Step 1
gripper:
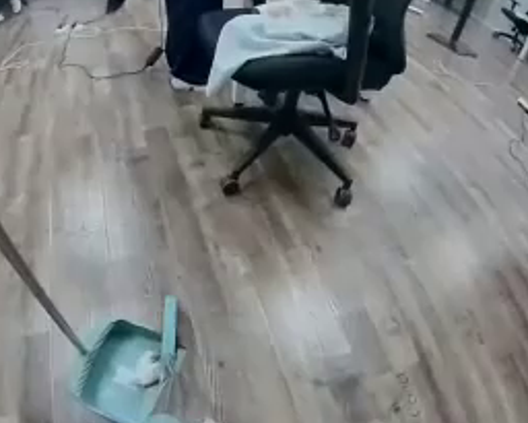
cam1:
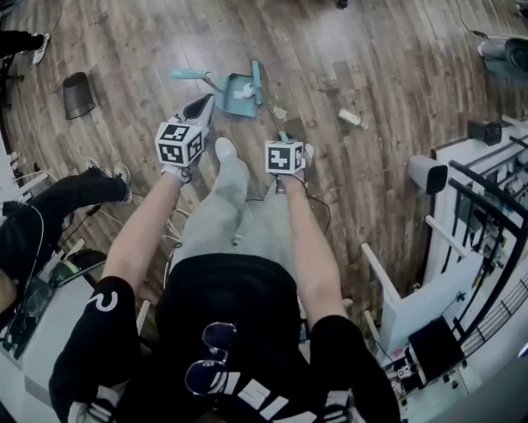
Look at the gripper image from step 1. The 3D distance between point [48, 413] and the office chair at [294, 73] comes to 106.7 cm.
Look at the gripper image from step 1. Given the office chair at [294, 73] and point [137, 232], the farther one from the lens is point [137, 232].
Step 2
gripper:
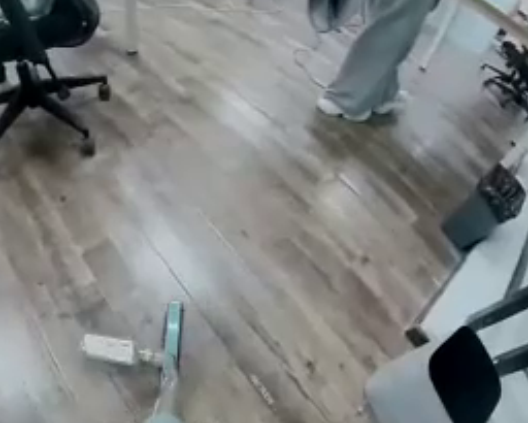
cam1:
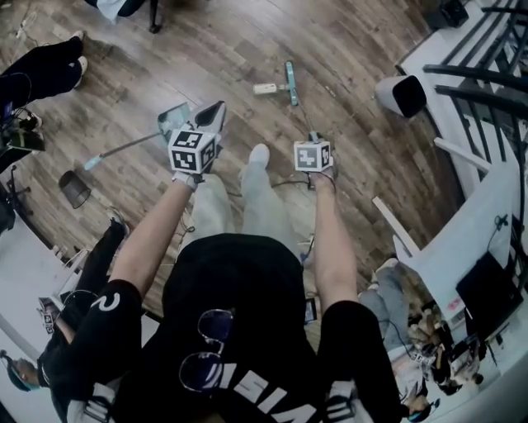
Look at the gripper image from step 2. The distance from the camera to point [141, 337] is 69.8 cm.
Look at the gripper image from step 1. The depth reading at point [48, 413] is 53.5 cm.
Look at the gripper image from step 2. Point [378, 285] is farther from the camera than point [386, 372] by 26.9 cm.
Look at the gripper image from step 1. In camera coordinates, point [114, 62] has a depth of 173.1 cm.
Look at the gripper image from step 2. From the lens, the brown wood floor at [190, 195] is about 103.5 cm away.
